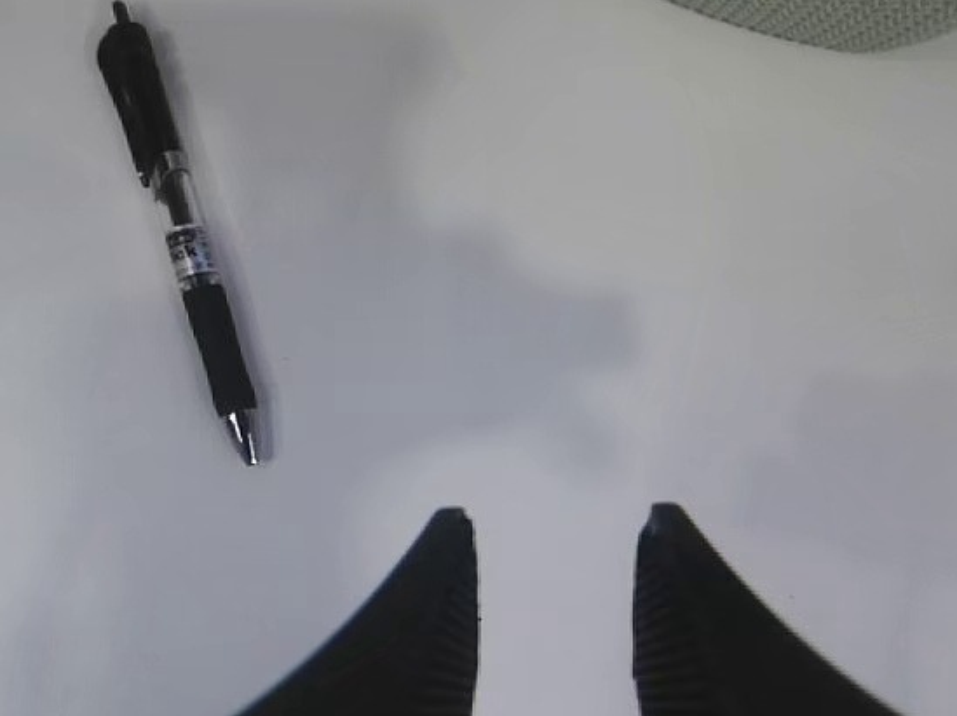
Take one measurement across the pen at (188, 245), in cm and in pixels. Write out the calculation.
Real size ≈ 13.7 cm
Opposite edges: (115, 25), (259, 456)
Size in pixels = √((259 - 115)² + (456 - 25)²) = 454 px
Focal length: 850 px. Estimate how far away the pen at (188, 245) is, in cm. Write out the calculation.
Depth = focal length · real size / size in pixels = 850 · 13.7 / 454 = 25.6 cm
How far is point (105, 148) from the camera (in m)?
0.26
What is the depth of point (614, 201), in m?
0.29
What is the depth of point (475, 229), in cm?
27.7
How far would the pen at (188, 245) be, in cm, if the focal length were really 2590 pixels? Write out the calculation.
Depth = focal length · real size / size in pixels = 2590 · 13.7 / 454 = 78.2 cm
